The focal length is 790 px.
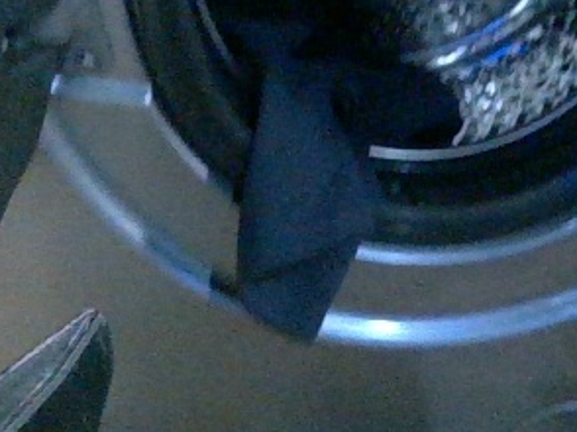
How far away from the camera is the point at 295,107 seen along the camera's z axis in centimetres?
55.7

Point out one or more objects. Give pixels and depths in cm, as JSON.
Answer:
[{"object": "washing machine", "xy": [546, 368], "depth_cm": 55.6}]

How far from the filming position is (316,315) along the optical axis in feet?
1.697

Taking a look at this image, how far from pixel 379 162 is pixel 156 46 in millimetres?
226

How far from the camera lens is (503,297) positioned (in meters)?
0.544

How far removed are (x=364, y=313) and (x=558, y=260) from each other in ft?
0.456

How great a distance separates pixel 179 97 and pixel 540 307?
0.284 meters

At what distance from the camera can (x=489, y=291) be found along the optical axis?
54.3 centimetres

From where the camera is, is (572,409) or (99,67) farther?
(572,409)

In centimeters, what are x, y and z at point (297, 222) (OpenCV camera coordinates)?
(0.7, 0.4, 51.5)

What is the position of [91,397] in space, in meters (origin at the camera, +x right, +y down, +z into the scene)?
(-0.024, 0.022, 0.097)

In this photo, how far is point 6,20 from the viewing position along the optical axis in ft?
1.169

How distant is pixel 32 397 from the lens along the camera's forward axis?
0.083 meters

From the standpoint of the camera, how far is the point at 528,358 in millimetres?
549

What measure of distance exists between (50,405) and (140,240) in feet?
1.338

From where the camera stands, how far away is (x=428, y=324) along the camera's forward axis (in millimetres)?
541
